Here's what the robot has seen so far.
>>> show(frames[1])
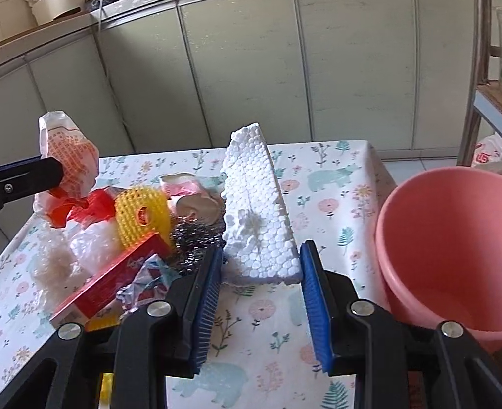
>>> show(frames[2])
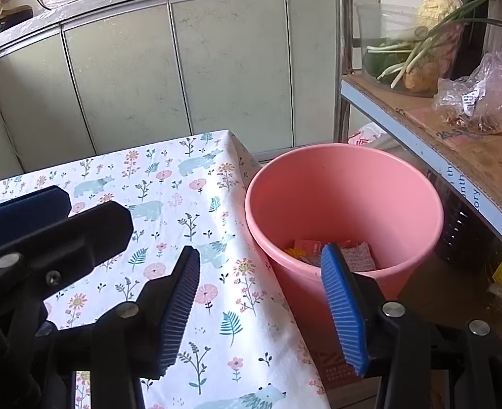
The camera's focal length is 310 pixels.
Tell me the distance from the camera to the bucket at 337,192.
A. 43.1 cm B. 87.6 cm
A
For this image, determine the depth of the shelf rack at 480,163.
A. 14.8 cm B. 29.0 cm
B
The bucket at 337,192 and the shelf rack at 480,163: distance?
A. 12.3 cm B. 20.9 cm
B
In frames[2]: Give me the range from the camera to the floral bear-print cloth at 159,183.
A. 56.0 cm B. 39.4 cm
B
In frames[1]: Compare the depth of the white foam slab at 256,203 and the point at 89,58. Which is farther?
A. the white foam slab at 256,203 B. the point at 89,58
B
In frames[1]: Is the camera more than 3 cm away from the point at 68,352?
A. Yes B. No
A
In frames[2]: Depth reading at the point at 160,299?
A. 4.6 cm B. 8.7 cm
B
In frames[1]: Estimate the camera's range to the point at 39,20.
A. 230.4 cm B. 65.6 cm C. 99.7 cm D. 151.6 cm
C
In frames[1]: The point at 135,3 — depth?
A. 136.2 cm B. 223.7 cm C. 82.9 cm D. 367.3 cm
C
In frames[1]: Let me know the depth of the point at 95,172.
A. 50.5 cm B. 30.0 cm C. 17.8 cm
C
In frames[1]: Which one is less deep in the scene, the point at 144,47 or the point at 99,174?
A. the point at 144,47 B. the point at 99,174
B
